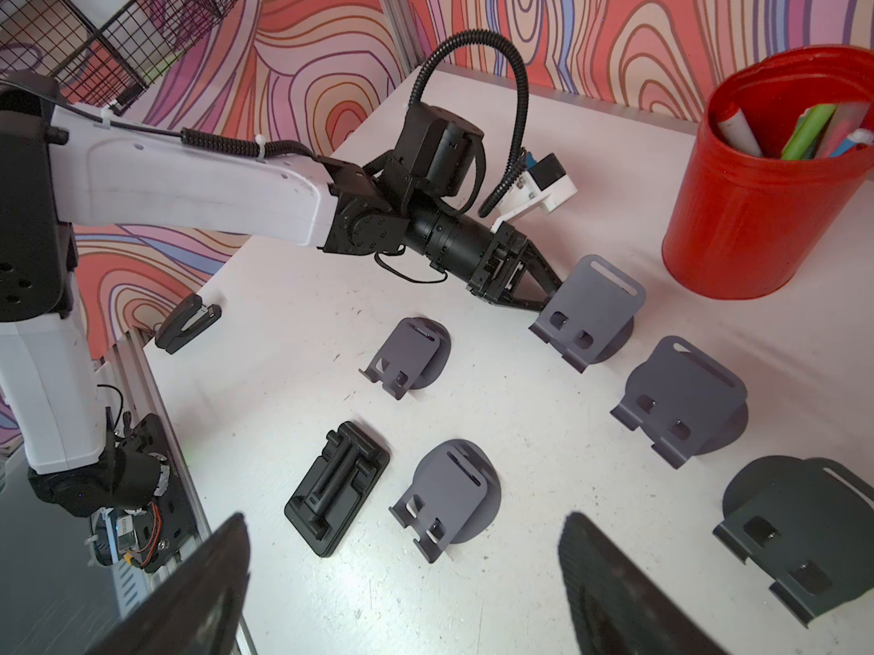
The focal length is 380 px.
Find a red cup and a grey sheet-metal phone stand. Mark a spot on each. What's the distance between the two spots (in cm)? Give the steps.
Red cup: at (756, 208), depth ~ 27.1 cm
Grey sheet-metal phone stand: at (684, 398), depth ~ 28.3 cm
Offset in the image plane ~ 13.6 cm
Depth offset = 28.3 - 27.1 = 1.2 cm
Distance = sqrt(offset in the image plane**2 + depth offset**2) = sqrt(13.6**2 + 1.2**2) = 13.7 cm
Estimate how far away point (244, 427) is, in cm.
49.8
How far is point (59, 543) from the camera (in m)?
0.52
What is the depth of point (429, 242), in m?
0.39
